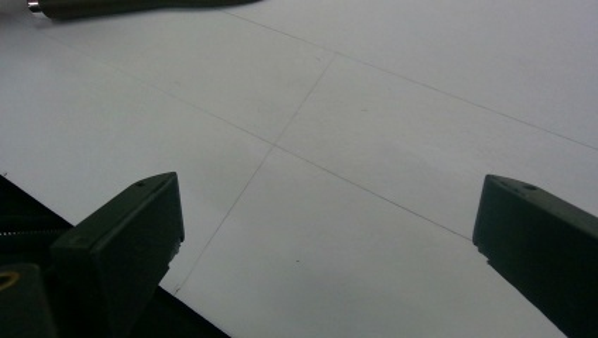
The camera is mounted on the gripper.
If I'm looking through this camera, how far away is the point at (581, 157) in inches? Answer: 7.6
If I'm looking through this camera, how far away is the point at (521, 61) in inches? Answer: 8.9
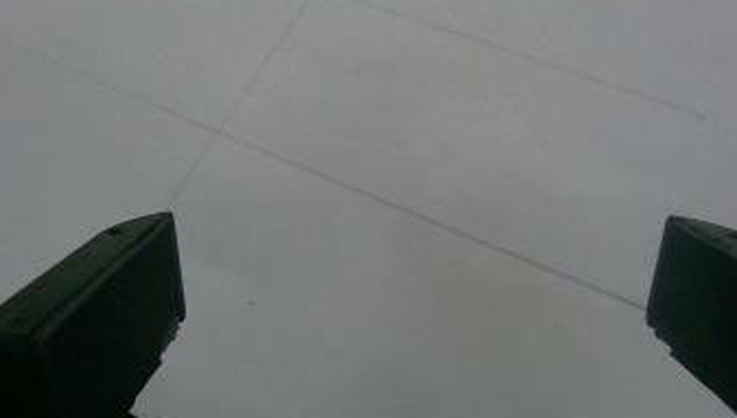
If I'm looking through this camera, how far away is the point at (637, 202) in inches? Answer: 7.5
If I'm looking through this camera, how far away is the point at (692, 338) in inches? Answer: 3.2
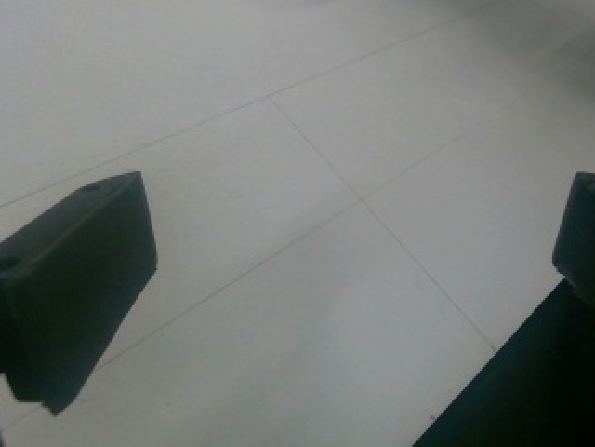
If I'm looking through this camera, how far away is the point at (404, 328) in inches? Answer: 7.8
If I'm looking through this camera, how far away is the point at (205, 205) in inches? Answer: 8.6
